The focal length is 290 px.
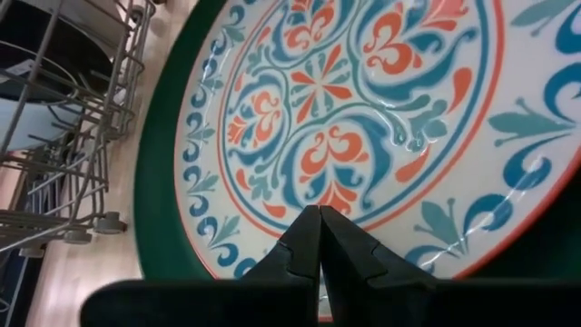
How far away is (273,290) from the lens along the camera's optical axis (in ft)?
0.113

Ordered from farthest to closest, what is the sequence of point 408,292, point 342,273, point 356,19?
point 356,19 → point 342,273 → point 408,292

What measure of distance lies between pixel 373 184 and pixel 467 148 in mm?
35

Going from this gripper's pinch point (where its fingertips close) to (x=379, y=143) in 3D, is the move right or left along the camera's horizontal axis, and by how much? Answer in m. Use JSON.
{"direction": "right", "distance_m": 0.025}

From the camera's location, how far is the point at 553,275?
74 millimetres

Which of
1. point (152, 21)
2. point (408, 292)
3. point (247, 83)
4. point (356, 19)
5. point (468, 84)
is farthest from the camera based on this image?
point (152, 21)

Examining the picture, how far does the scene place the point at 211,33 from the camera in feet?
0.690

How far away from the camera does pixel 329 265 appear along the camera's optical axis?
8.7 centimetres

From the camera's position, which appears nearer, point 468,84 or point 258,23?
point 468,84

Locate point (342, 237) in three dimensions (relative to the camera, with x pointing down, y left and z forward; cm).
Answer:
(1.9, -1.3, 7.8)

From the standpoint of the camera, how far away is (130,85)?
1.238 feet

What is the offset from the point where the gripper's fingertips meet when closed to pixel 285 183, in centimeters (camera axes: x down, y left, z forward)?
(-1.0, 1.4, 3.6)

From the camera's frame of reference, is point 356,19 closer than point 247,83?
Yes

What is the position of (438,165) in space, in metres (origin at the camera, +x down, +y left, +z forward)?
(0.000, -0.049, 0.099)

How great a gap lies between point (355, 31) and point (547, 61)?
0.080 m

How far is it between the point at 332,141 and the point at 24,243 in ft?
1.460

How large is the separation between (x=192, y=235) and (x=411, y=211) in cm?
12.7

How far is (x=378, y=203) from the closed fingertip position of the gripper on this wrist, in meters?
0.023

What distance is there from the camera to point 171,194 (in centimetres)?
19.3

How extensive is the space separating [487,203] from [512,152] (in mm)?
16

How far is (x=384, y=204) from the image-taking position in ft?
0.356

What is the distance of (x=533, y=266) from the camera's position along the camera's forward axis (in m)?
0.076

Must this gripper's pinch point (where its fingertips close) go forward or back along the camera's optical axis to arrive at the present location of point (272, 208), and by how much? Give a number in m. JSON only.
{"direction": "forward", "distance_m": 0.037}

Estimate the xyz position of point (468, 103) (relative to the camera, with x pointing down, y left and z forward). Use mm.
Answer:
(-21, -58, 97)

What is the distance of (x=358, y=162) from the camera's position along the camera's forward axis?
12.2 cm

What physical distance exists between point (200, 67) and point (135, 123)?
0.579 feet
